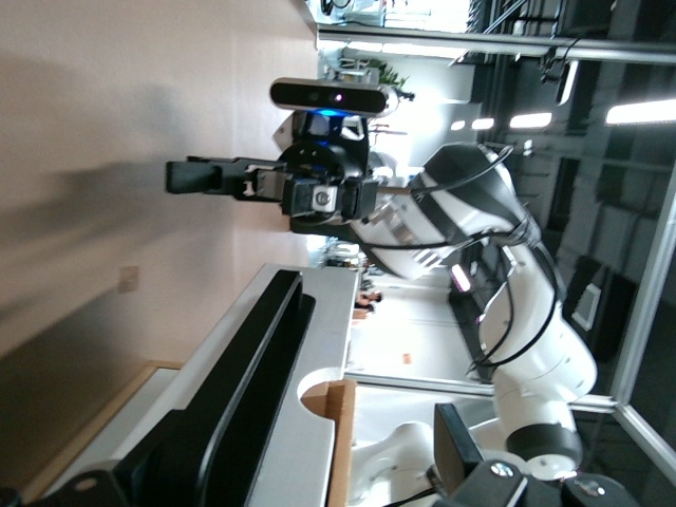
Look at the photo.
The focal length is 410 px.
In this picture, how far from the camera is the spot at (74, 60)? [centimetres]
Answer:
about 27.7 cm
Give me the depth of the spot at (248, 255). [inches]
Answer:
about 28.8 in
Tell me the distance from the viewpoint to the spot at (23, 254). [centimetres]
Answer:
about 24.9 cm
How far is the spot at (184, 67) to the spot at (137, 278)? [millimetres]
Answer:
about 229 mm
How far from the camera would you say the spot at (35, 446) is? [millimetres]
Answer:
about 272 mm
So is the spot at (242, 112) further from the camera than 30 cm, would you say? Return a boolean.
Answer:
true
